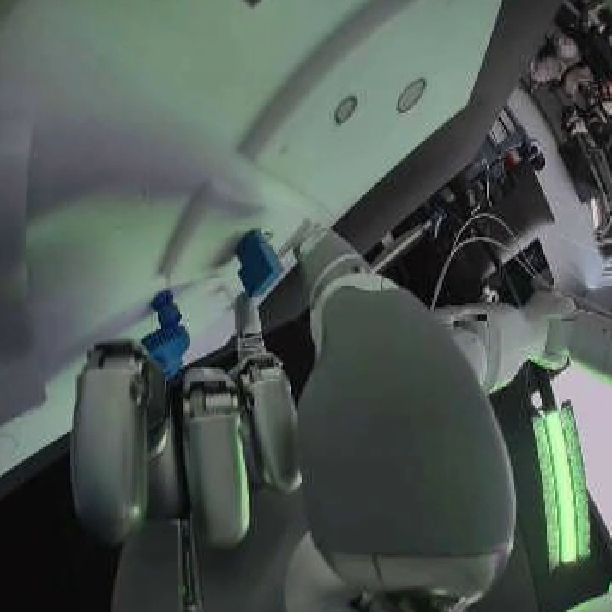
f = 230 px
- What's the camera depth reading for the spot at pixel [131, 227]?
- 7.2 centimeters.
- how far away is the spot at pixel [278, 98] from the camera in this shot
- 7.4 centimeters.
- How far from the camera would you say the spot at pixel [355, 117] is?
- 10.3 centimeters.
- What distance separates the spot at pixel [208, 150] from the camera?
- 7.3 centimeters.
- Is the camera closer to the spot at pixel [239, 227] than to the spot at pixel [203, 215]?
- No.
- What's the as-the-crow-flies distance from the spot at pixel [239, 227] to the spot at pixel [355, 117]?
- 7.6 centimeters.
